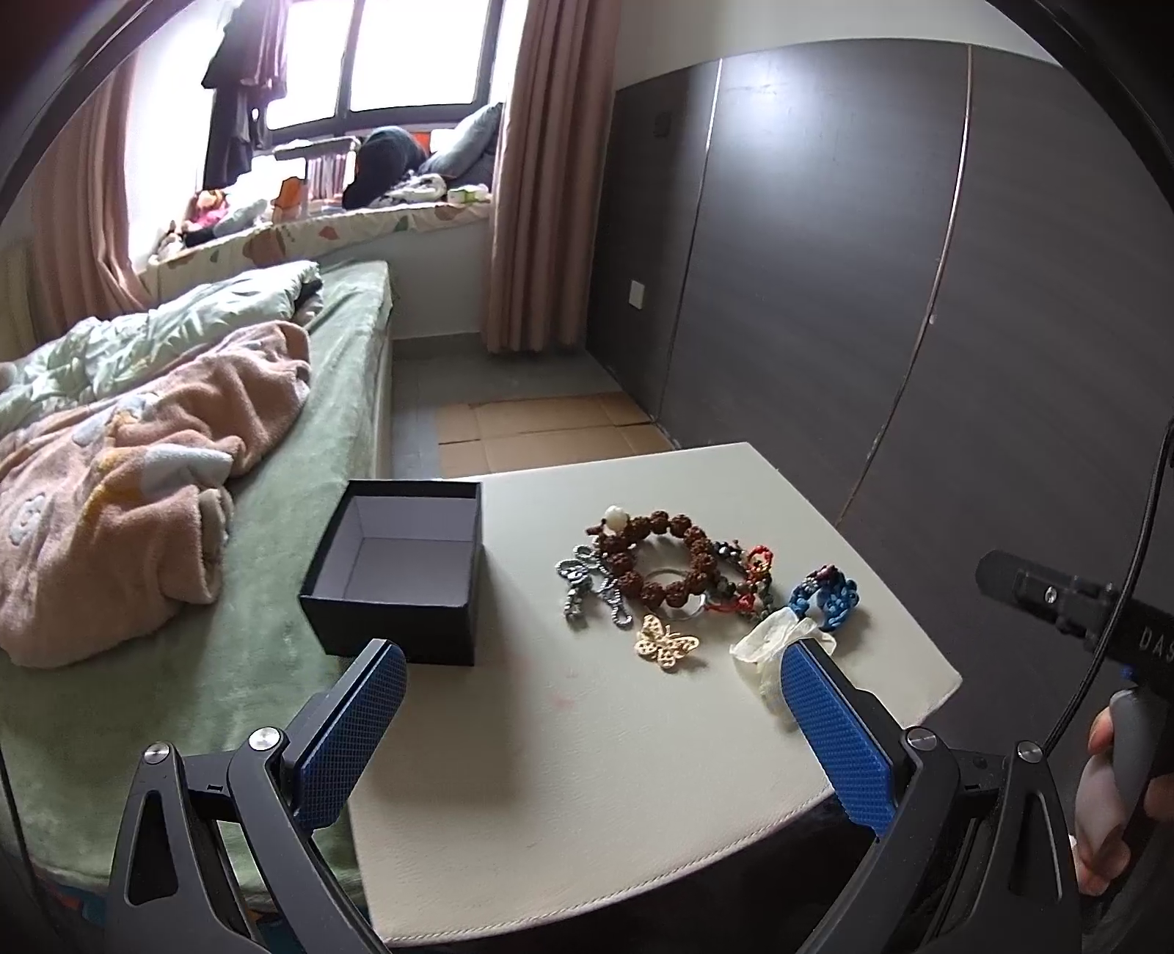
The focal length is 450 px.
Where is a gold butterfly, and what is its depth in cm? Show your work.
Pixel: (658, 643)
Endpoints: (639, 632), (684, 656)
Span in pixels = √((684 - 639)² + (656 - 632)²) = 51 px
Actual span ≈ 3.4 cm
Distance from the camera = focal length × actual span / span in pixels = 450 × 3.4 / 51 = 30.0 cm
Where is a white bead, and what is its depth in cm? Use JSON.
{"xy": [613, 518], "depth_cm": 33.8}
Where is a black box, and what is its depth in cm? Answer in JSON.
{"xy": [397, 558], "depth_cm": 32.1}
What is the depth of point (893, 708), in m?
0.248
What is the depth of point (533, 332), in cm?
166.0
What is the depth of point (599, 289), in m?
1.666
